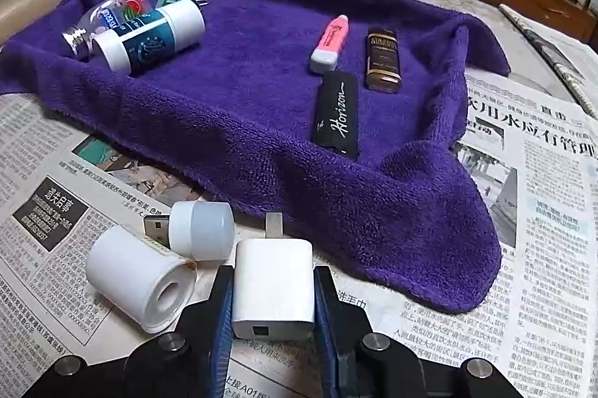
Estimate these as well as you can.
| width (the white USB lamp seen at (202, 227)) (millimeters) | 21 |
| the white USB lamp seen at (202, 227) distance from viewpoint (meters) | 0.117 |
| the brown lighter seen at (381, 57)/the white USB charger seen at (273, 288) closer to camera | white USB charger |
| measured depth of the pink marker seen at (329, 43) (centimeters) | 21.0 |
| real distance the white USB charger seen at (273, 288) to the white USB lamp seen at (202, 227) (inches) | 1.3 |
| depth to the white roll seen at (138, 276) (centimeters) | 10.0 |
